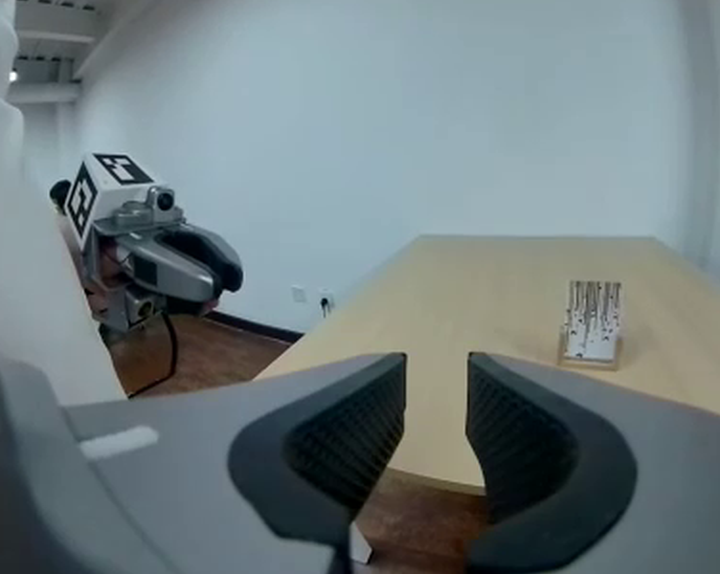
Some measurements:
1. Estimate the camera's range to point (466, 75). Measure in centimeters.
About 83.5 cm
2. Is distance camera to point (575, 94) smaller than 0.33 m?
No
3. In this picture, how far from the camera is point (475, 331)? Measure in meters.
About 0.545 m
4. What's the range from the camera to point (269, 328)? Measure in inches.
About 80.1 in
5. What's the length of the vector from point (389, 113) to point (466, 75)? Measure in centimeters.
About 35.2 cm
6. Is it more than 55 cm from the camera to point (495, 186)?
Yes
